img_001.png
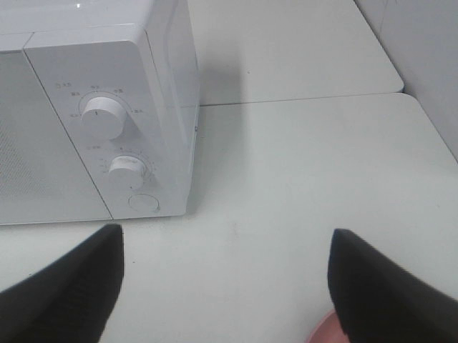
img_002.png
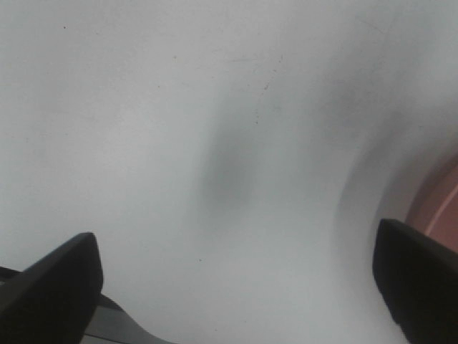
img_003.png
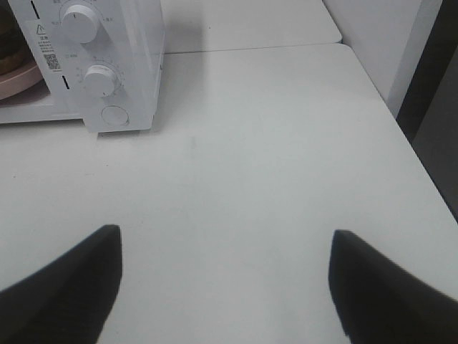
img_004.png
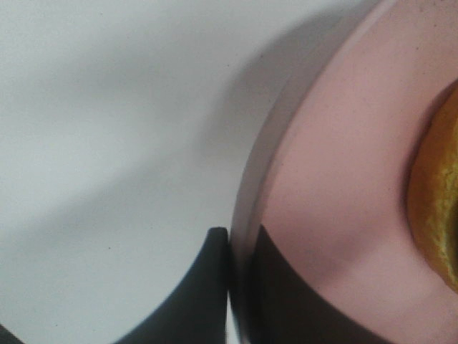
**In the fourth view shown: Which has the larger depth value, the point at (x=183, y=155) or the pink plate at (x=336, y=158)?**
The point at (x=183, y=155), by depth.

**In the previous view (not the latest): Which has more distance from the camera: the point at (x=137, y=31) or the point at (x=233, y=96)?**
The point at (x=233, y=96) is the more distant one.

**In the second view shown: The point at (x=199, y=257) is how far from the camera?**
Maybe 23.5 cm.

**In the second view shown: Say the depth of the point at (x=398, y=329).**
The camera is 24.7 cm from the point at (x=398, y=329).

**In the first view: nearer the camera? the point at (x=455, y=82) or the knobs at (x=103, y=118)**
It looks like the knobs at (x=103, y=118) is nearer.

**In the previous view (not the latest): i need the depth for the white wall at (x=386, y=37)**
Estimated at 55.2 cm.

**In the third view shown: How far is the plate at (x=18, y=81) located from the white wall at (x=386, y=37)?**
approx 54.4 cm

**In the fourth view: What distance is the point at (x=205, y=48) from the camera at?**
Close to 17.6 cm.

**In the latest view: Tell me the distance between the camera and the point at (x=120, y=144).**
It's roughly 17.6 cm from the lens.

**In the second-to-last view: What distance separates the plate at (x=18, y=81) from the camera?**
Its depth is about 50.8 cm.

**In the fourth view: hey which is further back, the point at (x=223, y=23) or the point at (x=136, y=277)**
My answer is the point at (x=136, y=277).

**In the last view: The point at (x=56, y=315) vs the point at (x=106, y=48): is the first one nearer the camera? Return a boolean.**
False

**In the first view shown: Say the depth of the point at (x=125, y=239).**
Its depth is about 44.0 cm.

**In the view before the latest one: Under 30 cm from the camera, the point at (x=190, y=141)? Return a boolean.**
False

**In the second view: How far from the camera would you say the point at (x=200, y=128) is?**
It's about 22.1 cm away.

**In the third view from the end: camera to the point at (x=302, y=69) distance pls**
About 21.6 cm.

